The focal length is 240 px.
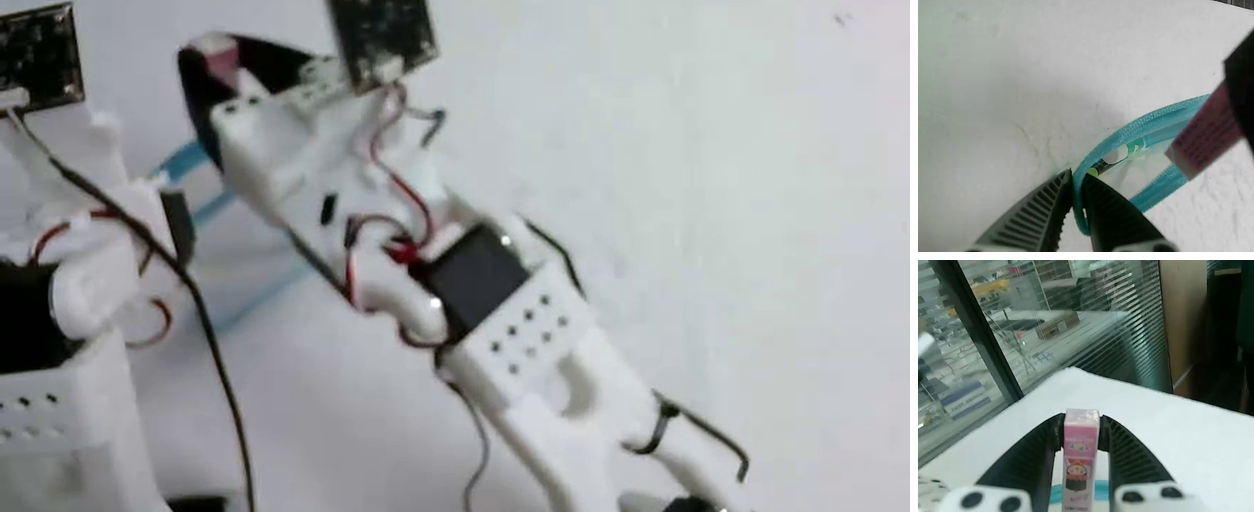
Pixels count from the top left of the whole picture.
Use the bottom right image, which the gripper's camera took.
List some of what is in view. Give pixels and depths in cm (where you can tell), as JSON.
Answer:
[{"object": "pink rectangular eraser", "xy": [1078, 459], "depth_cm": 12.9}, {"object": "dark slanted frame post", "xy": [975, 328], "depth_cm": 60.4}, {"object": "wooden panel", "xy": [1182, 317], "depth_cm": 126.5}, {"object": "glass wall", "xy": [1049, 323]}]

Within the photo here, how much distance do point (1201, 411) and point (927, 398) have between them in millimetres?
645

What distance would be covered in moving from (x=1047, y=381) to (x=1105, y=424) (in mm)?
609

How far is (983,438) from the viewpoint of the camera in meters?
0.570

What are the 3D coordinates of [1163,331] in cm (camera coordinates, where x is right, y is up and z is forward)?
(36.6, 27.6, 119.0)

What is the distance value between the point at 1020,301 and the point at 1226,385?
1440 millimetres

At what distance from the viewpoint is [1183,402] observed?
499 mm

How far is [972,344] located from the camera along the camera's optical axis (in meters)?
0.628

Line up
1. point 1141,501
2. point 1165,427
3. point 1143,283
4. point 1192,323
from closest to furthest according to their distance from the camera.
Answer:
1. point 1141,501
2. point 1165,427
3. point 1143,283
4. point 1192,323

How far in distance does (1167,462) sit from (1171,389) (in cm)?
107.8

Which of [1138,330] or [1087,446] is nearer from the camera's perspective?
[1087,446]

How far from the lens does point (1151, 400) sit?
0.527 meters

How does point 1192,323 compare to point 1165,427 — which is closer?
point 1165,427

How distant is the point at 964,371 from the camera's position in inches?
25.09

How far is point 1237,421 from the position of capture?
424 millimetres

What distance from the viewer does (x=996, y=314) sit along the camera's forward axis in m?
0.638

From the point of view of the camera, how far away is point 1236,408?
1.392 metres

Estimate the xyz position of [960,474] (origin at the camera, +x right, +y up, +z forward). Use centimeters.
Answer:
(-27.1, -18.2, 49.1)
